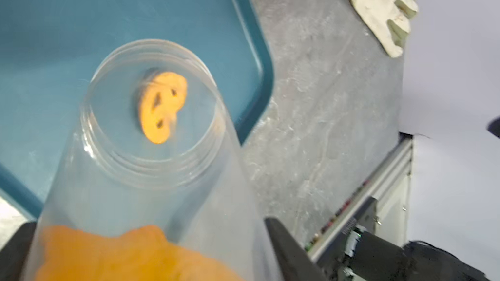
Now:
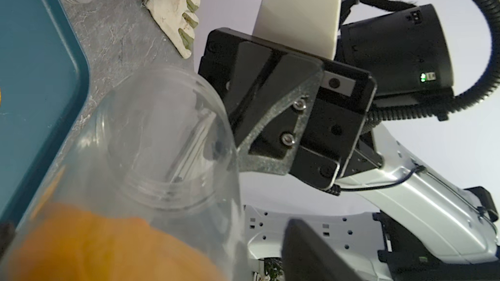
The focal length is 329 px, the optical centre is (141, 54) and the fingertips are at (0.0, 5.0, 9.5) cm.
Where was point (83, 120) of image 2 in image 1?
[262, 124]
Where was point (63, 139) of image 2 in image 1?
[241, 141]
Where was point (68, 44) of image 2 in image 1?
[253, 41]
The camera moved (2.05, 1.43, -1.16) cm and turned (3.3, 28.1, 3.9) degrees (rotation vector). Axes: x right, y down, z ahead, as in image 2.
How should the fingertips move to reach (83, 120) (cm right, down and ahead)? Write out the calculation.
In image 1: (262, 124)
Lens distortion: small
With the camera's turn undone = (262, 124) rotated by (-3.3, -28.1, -3.9) degrees = (101, 137)
Disparity in x = 101 - 83 = 18 px
Pixels from centre = 101 - 141 = -40 px
Depth = (focal length · move right - pixels from centre · move ahead) / disparity = (329 · 2.05 - (-40) · (-1.16)) / 18 = (674.45 - 46.4) / 18 = 628.05 / 18 = 34.9 cm
Right of the camera ≈ -6.2 cm
Down from the camera ≈ 6.5 cm
Offset = (right, down, depth) - fingertips = (-6.2, 6.5, 34.9) - (0.0, 5.0, 9.5) = (-6.2, 1.5, 25.4) cm
Between the fingers? no
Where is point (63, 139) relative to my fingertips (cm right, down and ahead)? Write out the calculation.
In image 1: (241, 141)
Lens distortion: small
With the camera's turn undone = (241, 141) rotated by (-3.3, -28.1, -3.9) degrees = (83, 158)
Disparity in x = 83 - 63 = 20 px
Pixels from centre = 83 - 141 = -58 px
Depth = (focal length · move right - pixels from centre · move ahead) / disparity = (329 · 2.05 - (-58) · (-1.16)) / 20 = (674.45 - 67.28) / 20 = 607.17 / 20 = 30.4 cm
Right of the camera ≈ -7.3 cm
Down from the camera ≈ 7.3 cm
Offset = (right, down, depth) - fingertips = (-7.3, 7.3, 30.4) - (0.0, 5.0, 9.5) = (-7.3, 2.3, 20.9) cm
Between the fingers? no
